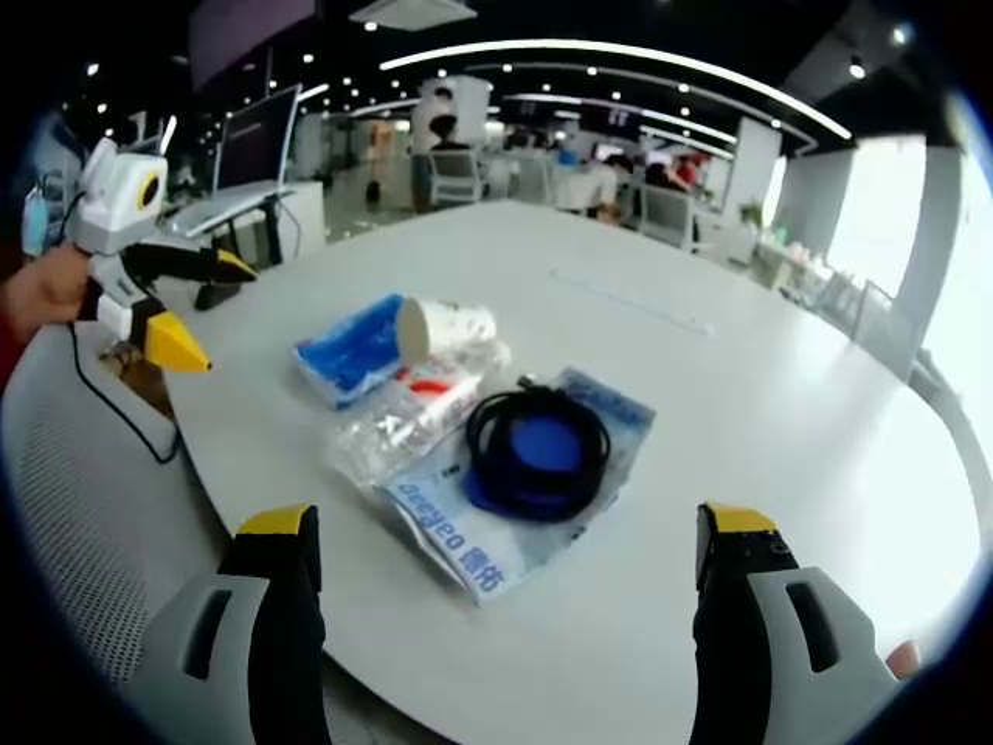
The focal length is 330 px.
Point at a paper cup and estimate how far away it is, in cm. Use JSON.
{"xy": [432, 326], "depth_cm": 27.6}
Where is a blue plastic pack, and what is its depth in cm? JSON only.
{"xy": [349, 360], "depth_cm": 30.8}
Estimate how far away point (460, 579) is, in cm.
15.7
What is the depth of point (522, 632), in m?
0.147
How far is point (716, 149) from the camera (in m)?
3.720
